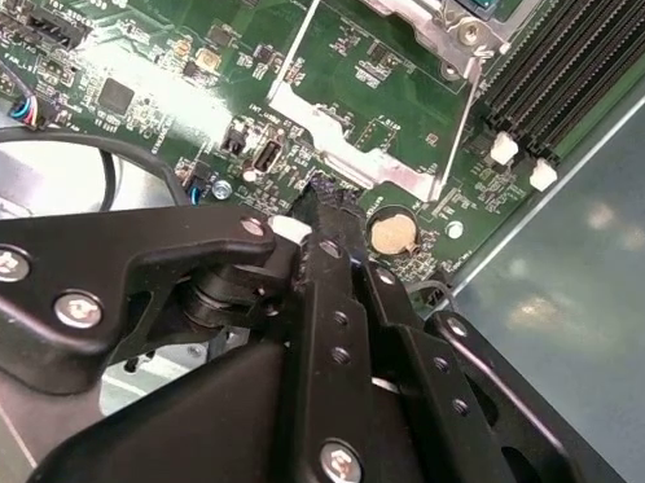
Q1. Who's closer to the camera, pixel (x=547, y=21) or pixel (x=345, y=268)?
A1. Pixel (x=345, y=268), it seems.

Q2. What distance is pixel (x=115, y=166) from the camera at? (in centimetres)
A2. Pixel (x=115, y=166) sits about 21.2cm away.

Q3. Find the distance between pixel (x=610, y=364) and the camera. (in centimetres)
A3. About 23.3cm from the camera.

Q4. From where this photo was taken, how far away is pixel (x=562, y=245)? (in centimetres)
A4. Estimated at 19.6cm.

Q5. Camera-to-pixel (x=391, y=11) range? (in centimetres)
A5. 17.5cm or so.

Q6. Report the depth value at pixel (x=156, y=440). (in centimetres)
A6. That's 6.0cm.

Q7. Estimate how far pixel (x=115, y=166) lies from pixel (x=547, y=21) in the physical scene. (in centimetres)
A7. approx 17.3cm

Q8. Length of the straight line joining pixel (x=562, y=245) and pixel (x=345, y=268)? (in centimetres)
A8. Around 11.1cm.

